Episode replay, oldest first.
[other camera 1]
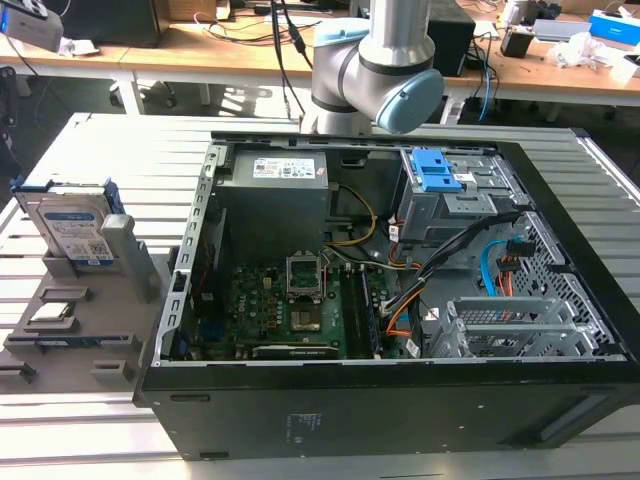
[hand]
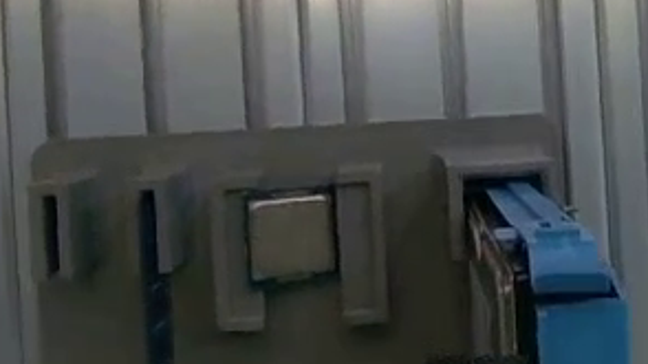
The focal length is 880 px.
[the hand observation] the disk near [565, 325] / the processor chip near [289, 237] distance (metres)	0.162
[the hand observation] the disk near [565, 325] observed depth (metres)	0.192
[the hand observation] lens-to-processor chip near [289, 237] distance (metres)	0.332
